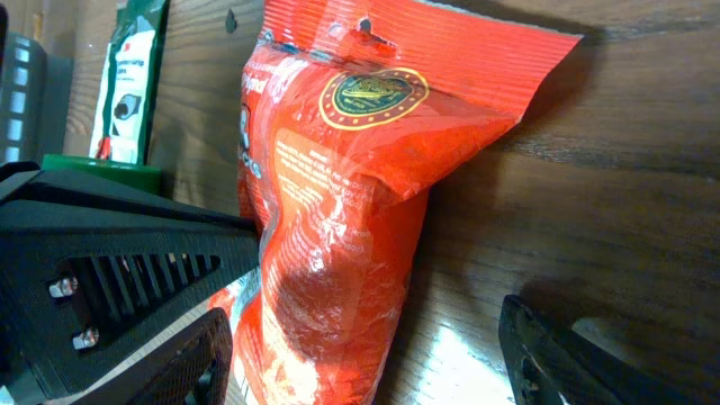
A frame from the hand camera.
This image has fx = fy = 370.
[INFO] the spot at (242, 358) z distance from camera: 12 centimeters
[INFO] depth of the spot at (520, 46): 9 centimeters
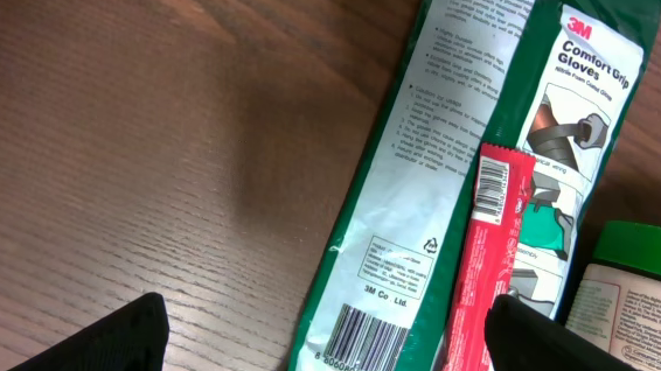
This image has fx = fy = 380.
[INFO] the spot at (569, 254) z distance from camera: 21 centimeters
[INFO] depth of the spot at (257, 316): 20 centimeters
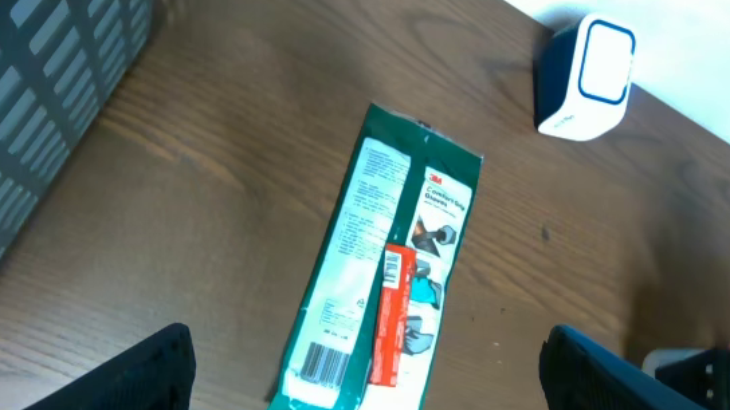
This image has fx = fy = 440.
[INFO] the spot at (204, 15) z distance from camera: 39 centimeters
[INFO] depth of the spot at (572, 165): 53 centimeters
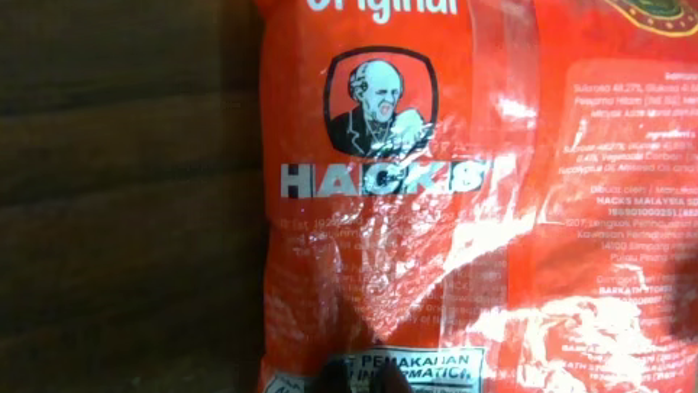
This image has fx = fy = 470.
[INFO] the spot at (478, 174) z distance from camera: 8 centimeters
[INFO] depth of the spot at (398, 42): 8 centimeters
